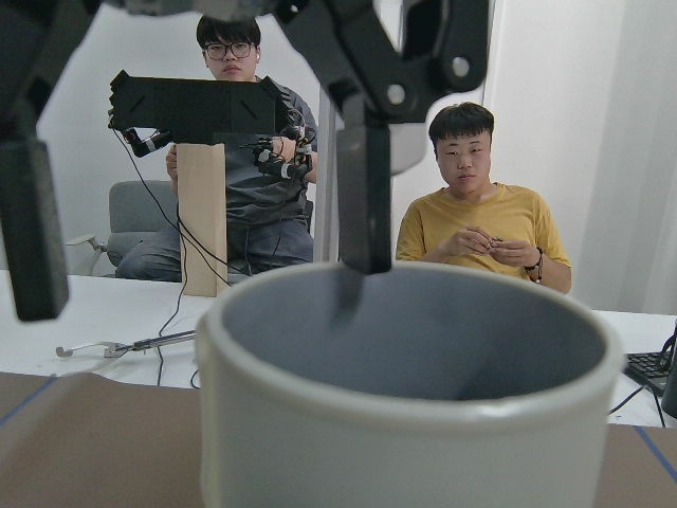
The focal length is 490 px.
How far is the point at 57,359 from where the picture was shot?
0.94m

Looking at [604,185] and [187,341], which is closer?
[187,341]

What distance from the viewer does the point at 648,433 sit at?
63.5 centimetres

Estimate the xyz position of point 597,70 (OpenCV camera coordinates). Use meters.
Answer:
(1.213, -0.858, 2.299)

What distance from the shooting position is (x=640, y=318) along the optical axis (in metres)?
1.29

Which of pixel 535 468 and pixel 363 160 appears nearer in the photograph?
pixel 535 468

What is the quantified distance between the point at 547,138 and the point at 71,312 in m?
2.18

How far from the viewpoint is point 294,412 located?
7.9 cm

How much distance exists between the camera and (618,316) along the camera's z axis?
129.3cm

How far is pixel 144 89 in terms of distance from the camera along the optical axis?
117.8cm

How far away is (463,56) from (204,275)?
1.20m

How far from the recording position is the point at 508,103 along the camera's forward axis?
2356 millimetres

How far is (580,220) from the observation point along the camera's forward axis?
2.49 meters

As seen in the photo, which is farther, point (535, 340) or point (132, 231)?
point (132, 231)

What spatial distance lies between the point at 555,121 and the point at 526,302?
253.6 centimetres

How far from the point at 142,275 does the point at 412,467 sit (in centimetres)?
151.6

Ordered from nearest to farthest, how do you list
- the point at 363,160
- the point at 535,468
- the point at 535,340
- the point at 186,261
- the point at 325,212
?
the point at 535,468 < the point at 535,340 < the point at 363,160 < the point at 325,212 < the point at 186,261

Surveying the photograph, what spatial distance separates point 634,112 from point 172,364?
2.39 meters

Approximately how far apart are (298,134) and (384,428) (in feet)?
3.93

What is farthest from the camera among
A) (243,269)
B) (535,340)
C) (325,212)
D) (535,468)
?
(243,269)

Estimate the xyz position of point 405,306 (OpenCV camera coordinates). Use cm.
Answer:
(1.9, 1.6, 14.1)

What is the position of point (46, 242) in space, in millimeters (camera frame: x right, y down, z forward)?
(-66, -2, 110)

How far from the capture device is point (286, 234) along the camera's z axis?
1578 millimetres
